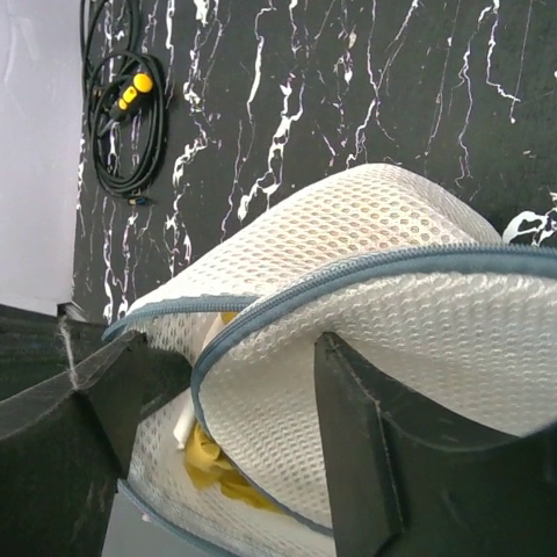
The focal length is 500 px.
The camera sees the bra seen at (208, 470) at a depth of 17 cm.
